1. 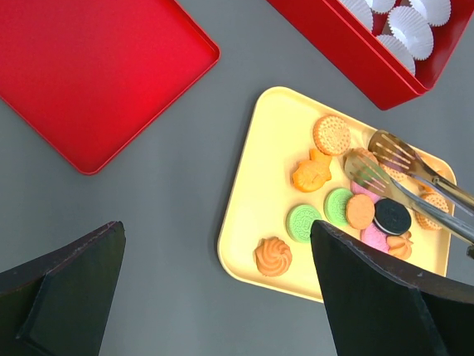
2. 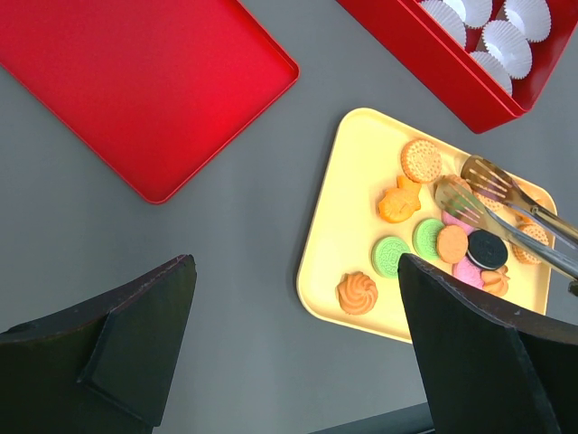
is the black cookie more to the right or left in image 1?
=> Right
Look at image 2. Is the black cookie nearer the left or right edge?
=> Right
